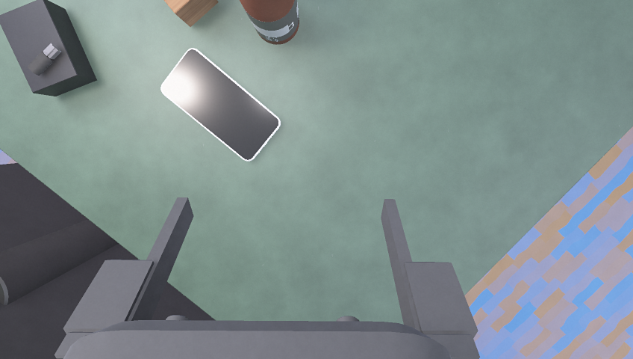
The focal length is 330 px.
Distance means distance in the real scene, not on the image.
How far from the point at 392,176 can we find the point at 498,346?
4.335 ft

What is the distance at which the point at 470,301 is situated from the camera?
135.1 cm

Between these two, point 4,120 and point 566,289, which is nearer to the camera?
point 4,120

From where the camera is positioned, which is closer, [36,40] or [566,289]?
[36,40]

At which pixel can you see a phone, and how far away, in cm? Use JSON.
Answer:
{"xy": [220, 105], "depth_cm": 45.2}

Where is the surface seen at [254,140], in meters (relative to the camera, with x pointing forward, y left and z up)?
(0.459, 0.087, 0.055)

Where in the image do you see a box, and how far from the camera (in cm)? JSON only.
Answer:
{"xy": [36, 36], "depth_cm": 40.9}

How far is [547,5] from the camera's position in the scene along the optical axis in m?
0.445

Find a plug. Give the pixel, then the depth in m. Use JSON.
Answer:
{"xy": [44, 59], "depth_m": 0.402}

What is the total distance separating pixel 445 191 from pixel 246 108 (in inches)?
12.14

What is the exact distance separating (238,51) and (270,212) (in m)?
0.230

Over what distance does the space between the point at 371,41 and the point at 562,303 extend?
148.3 centimetres

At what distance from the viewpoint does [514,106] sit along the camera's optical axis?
46.3cm

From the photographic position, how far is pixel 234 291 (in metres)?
0.497

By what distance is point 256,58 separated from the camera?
45.2 centimetres

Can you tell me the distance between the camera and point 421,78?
0.457 meters

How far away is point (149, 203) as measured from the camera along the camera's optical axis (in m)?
0.478

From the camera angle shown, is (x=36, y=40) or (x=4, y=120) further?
(x=4, y=120)

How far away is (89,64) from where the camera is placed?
1.471 feet

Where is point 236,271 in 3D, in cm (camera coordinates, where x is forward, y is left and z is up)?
(49.3, 12.1, -13.8)
